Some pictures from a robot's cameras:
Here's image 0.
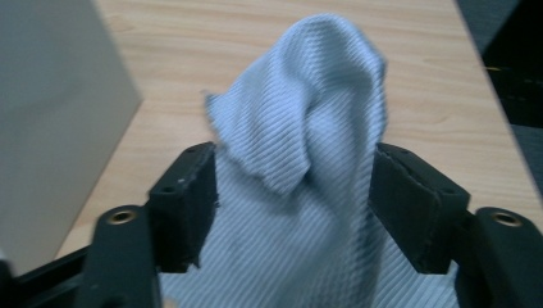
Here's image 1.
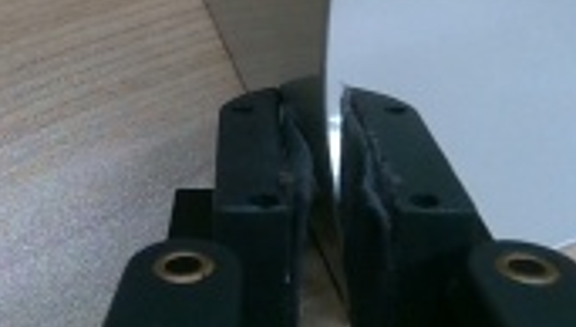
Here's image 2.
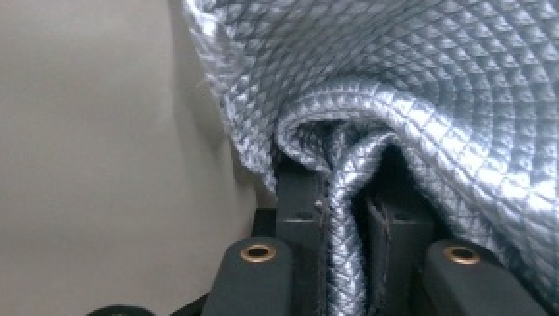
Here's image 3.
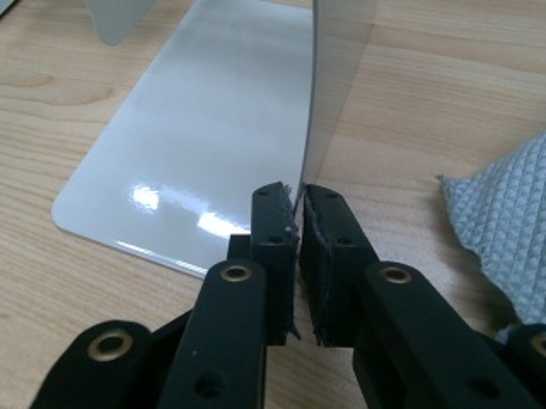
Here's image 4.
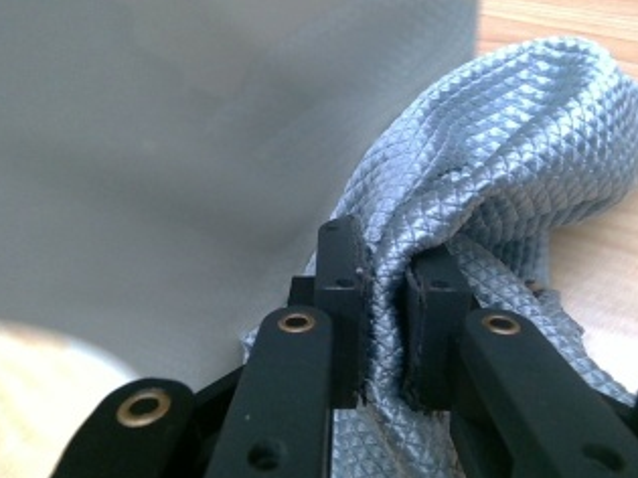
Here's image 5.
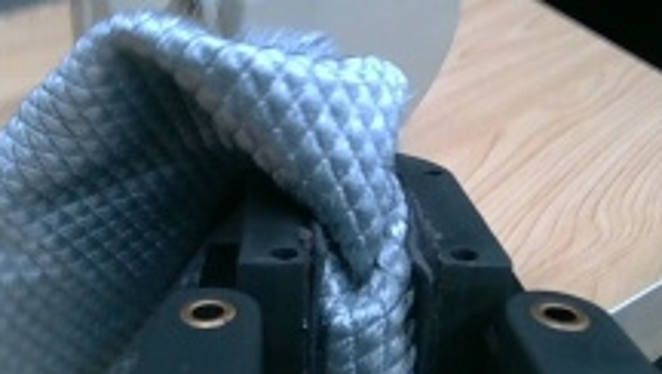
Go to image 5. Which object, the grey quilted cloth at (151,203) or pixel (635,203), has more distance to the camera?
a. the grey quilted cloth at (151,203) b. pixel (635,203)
b
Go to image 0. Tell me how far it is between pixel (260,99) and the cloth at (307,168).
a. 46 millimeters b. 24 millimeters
a
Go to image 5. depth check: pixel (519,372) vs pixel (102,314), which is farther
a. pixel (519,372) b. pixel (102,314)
b
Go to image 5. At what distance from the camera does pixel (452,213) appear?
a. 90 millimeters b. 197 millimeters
a
